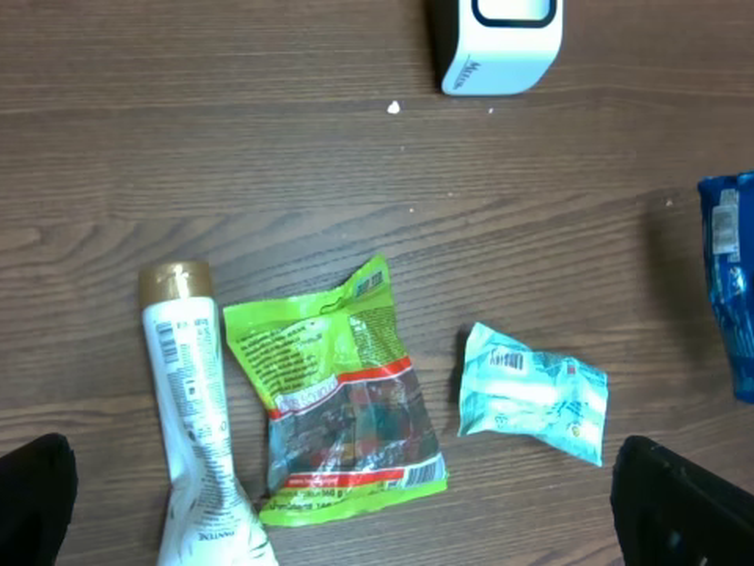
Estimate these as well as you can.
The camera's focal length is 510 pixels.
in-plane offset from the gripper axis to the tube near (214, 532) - 72 mm left / 191 mm down.
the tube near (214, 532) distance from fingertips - 244 mm.
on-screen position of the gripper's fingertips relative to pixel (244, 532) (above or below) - Above.
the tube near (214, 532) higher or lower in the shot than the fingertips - Lower.
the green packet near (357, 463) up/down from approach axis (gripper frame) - 187 mm down.
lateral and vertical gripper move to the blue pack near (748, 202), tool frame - 291 mm right / 32 mm down.
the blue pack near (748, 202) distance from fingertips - 402 mm.
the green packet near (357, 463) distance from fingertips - 264 mm.
